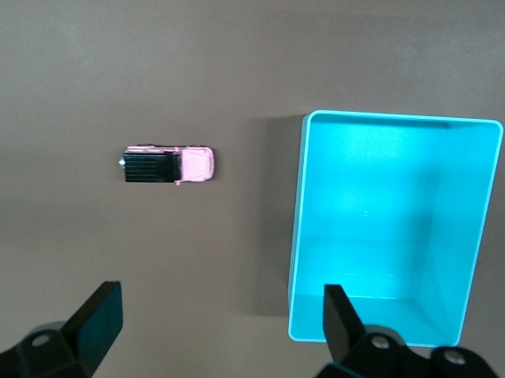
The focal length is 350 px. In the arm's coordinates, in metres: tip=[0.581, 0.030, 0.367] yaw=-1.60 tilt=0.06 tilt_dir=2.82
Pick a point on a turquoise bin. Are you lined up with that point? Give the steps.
Turquoise bin: at (395, 186)
Spot straight below the gripper: (243, 165)
Gap right in the picture ≈ 0.225 m
Gap up in the picture ≈ -0.033 m
Picture right, in the arm's axes = (cos(yaw), sin(yaw)) = (cos(-1.60), sin(-1.60)) = (-0.029, -1.000)
Picture up, in the arm's axes = (-sin(yaw), cos(yaw)) = (1.000, -0.029)
Move = gap right * picture right + gap up * picture up = 0.225 * (-0.029, -1.000) + (-0.033) * (1.000, -0.029) = (-0.040, -0.224) m
Goal = tip + move = (0.581, 0.030) + (-0.040, -0.224) = (0.541, -0.194) m
Distance to move = sqrt((-0.040)^2 + (-0.224)^2) = 0.228 m
Lined up (within 0.02 m)? 0.228 >= 0.02, so no
